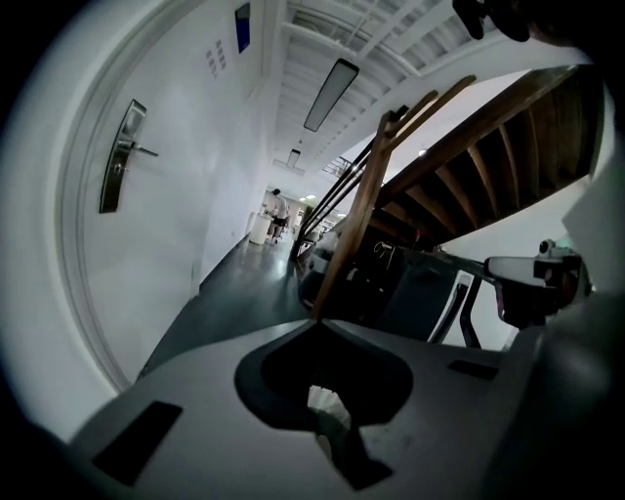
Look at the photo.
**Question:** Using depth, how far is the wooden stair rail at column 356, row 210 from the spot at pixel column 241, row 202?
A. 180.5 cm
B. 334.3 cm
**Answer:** A

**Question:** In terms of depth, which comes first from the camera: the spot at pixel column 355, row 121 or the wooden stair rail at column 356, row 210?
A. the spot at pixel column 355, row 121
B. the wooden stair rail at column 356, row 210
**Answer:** B

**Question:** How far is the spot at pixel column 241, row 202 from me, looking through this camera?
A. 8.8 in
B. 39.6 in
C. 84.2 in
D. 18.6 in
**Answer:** C

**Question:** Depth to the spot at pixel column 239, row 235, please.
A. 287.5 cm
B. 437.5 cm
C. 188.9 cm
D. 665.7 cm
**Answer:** A

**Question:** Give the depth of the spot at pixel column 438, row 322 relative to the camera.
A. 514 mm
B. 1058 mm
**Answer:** A

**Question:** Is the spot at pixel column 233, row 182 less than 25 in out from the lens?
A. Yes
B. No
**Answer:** B

